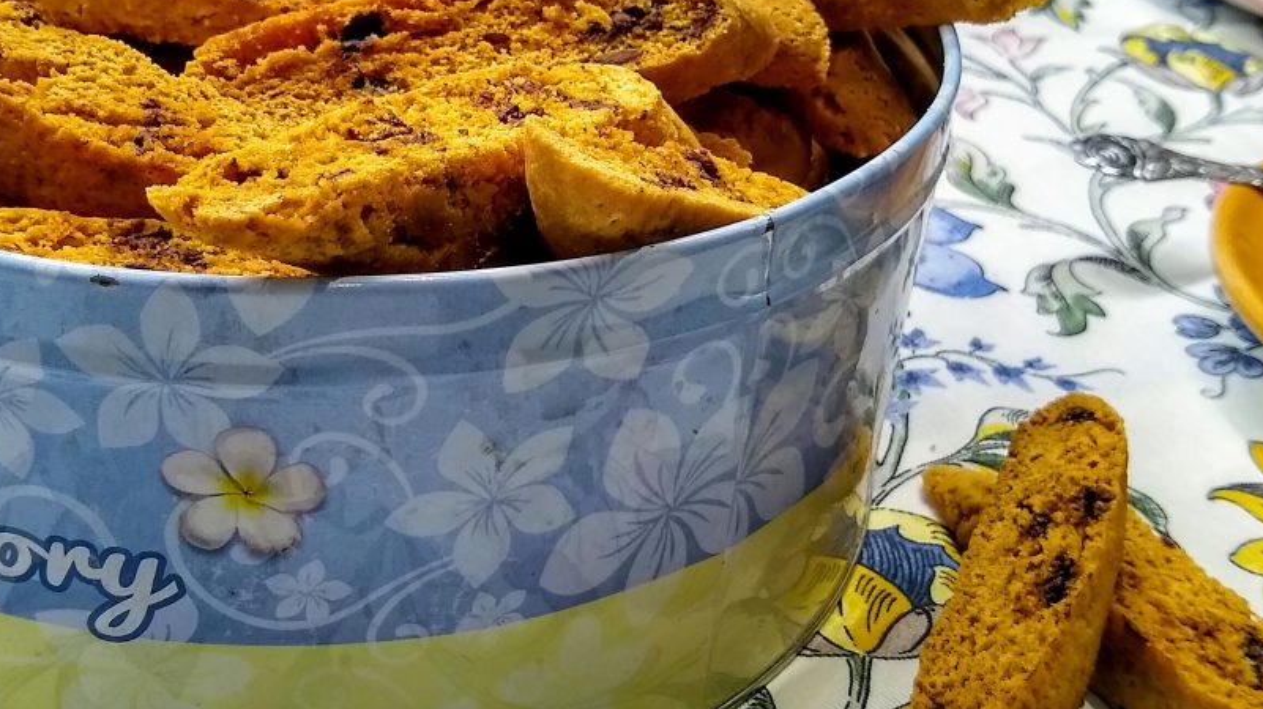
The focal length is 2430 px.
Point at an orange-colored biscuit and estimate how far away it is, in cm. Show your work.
Pixel: (491, 35)
Edge pixels: (193, 59), (746, 14)
Apparent size = sqrt((746 - 193)^2 + (59 - 14)^2) = 555 px
Physical size: about 7.2 cm
Depth = focal length * physical size / apparent size = 2430 * 7.2 / 555 = 31.5 cm
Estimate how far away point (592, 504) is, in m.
0.292
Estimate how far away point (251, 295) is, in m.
0.265
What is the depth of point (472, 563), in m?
0.289
